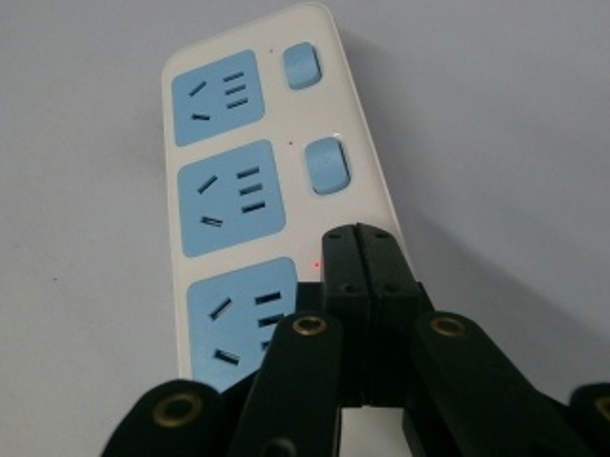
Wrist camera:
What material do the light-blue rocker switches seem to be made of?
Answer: They seem to be made of plastic.
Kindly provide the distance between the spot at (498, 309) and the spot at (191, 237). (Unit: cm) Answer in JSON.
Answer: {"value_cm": 9.7}
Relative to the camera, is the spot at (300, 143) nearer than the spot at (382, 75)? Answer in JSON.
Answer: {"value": true}
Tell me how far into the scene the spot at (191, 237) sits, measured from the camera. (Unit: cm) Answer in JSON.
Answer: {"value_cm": 13.0}
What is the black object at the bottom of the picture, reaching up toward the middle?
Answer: A robot gripper
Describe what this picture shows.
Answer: A black gripper is held over a white power strip with light-blue sockets and switches, which lies on a plain pale grey surface.
